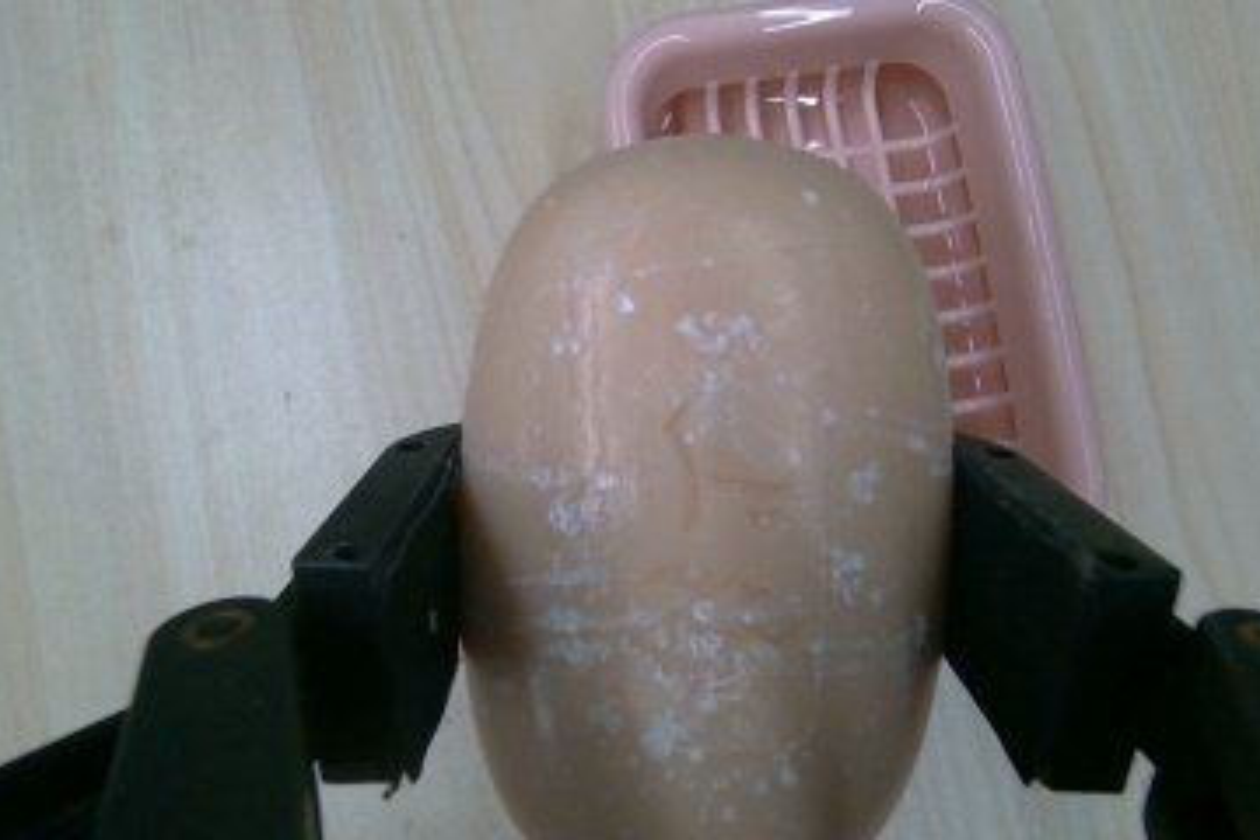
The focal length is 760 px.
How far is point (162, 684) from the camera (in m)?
0.059
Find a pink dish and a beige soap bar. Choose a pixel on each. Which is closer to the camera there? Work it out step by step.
Pink dish: at (873, 82), depth ≈ 15.9 cm
Beige soap bar: at (705, 505), depth ≈ 6.7 cm
Depths: 6.7 < 15.9
Closer to the camera: beige soap bar
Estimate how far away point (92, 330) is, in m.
0.176
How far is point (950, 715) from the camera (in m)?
0.172
